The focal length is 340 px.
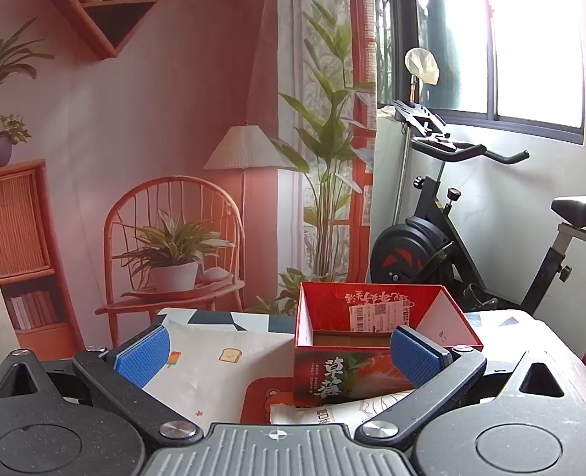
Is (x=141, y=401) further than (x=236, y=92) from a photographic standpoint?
No

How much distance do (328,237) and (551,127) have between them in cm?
110.7

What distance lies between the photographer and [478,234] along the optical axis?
1.404 metres

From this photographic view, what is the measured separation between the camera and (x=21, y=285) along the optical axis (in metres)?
0.704

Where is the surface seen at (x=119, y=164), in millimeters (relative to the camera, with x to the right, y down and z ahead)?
(-438, -191, 782)

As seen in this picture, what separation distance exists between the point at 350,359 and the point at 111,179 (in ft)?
2.315

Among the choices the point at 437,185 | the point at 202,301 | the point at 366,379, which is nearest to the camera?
the point at 366,379

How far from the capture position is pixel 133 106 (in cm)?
75.7

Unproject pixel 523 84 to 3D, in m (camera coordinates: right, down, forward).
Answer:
(1.059, -0.705, 1.187)

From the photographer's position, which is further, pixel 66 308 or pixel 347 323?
pixel 66 308

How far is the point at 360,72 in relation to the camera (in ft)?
3.465

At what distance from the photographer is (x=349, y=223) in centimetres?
120.2

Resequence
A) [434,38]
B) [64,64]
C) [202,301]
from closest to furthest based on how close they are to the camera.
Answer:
1. [64,64]
2. [202,301]
3. [434,38]

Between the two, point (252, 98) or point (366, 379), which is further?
point (252, 98)

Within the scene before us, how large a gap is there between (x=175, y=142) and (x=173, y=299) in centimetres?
45.3

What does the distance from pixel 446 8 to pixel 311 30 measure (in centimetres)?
114.3

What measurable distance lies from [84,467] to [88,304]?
964 mm

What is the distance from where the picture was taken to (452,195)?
119.9 centimetres

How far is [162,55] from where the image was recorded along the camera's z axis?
0.751 metres

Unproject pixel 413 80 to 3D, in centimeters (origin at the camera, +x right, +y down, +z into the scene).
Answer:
(64.5, -83.8, 161.3)

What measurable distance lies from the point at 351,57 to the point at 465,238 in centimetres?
97.2

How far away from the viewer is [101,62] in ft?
2.223

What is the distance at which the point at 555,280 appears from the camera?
1056mm
